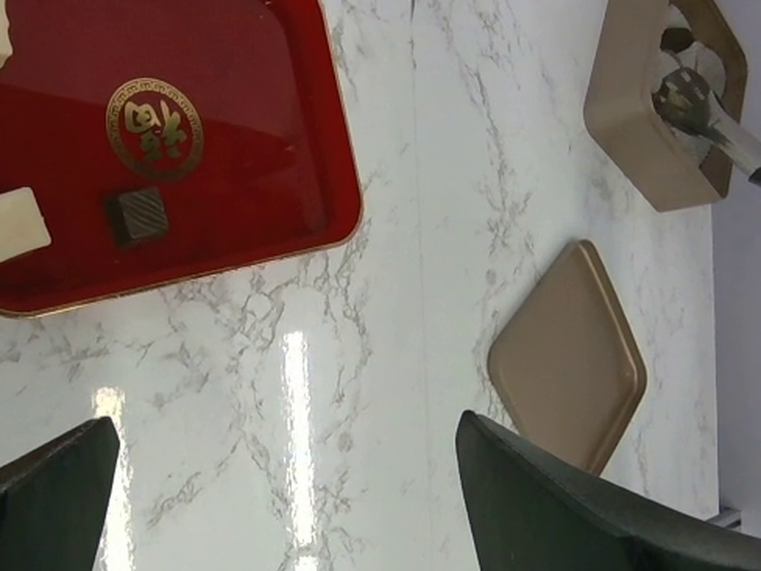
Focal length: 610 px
<question>Do I correct left or right to get aligned with the red tray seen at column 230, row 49?
Options: right | left</question>
<answer>left</answer>
<question>how far in front of the tool tip is the red tray, along the approach
Options: 1.55 meters | 0.50 meters | 0.88 meters | 0.28 meters</question>
<answer>0.28 meters</answer>
